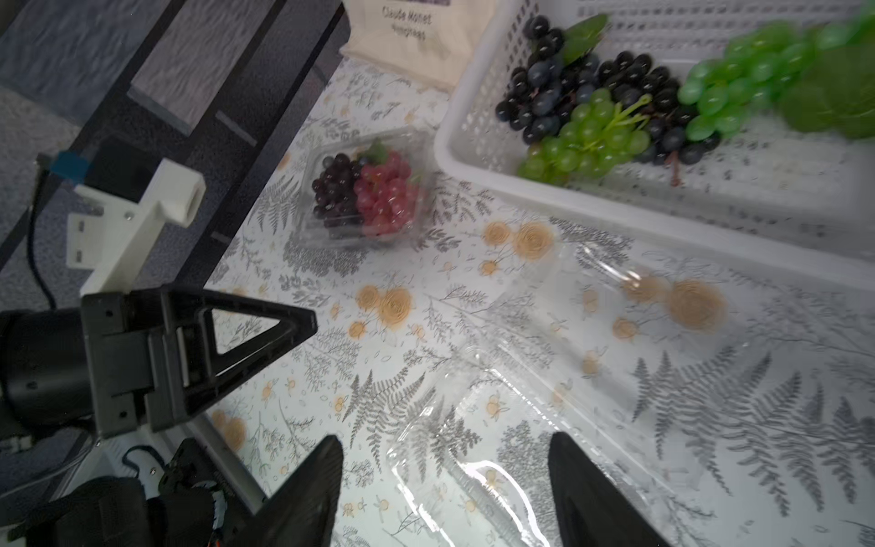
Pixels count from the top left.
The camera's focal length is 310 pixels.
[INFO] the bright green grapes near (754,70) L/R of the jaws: right
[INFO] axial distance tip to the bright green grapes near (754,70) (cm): 22.2
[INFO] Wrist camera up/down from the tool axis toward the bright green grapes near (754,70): up
